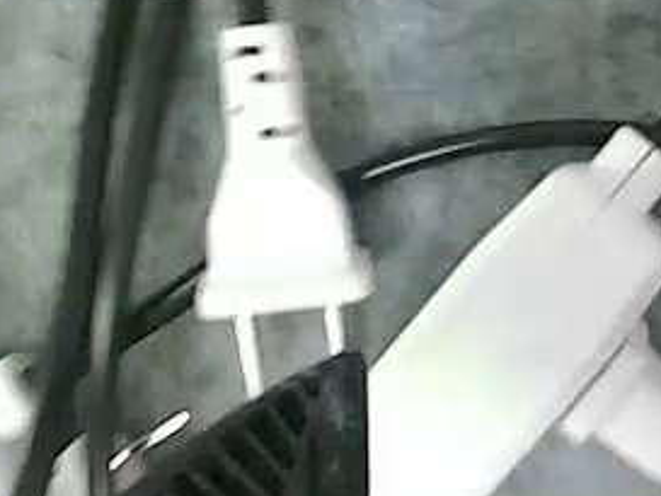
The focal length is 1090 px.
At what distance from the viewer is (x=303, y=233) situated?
14.9 centimetres

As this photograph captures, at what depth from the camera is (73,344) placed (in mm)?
153

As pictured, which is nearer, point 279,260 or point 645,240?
point 645,240

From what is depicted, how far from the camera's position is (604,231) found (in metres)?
0.13

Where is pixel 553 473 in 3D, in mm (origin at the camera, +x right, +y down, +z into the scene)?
(32, 33, 156)

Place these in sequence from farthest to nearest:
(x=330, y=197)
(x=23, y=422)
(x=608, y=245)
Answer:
(x=23, y=422) > (x=330, y=197) > (x=608, y=245)

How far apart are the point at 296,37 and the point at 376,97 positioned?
1.5cm

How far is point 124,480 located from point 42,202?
0.150 ft

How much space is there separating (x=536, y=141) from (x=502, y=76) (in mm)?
11

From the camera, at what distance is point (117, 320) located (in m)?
0.16

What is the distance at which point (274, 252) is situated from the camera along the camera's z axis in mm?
151

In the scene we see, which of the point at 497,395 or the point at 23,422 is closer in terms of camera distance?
the point at 497,395

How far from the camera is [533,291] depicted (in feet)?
0.42

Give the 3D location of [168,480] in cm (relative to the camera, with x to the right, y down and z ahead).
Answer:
(-1.5, 2.1, 10.4)

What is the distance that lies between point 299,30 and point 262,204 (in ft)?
0.09

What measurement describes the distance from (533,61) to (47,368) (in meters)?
0.08

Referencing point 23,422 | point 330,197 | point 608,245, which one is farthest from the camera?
point 23,422

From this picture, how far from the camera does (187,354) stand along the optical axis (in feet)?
0.57

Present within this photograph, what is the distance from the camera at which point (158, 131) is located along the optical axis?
0.16 metres

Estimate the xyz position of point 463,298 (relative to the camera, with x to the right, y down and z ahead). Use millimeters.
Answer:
(16, 6, 130)

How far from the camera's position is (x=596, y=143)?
148 mm

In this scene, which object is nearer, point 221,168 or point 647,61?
point 647,61
